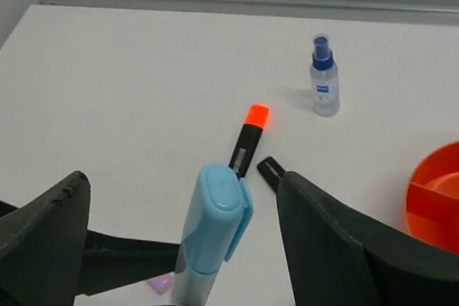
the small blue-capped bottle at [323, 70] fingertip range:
38 centimetres.
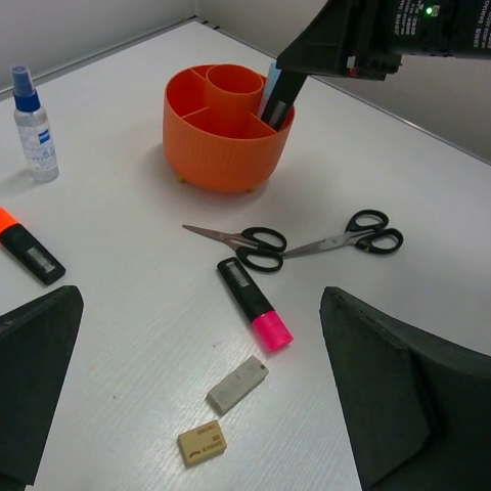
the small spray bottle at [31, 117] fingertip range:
33 centimetres.
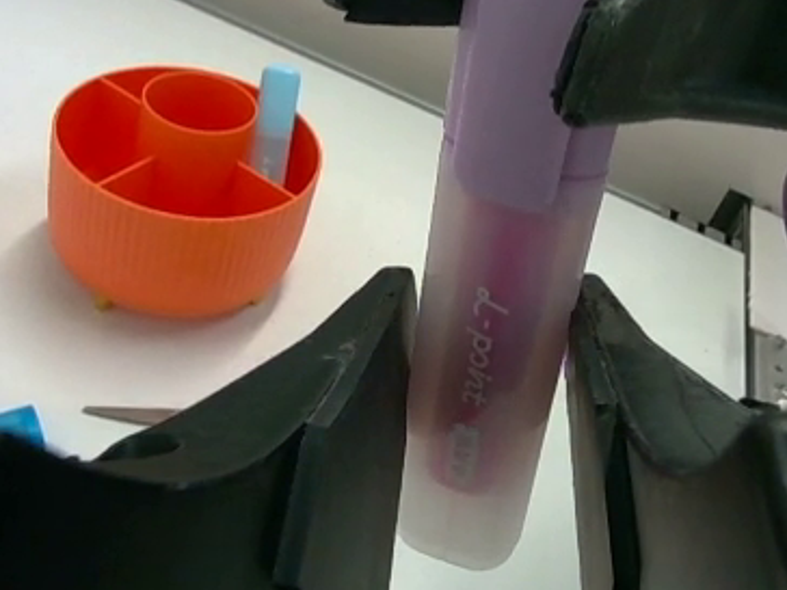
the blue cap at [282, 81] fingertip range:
40 centimetres.
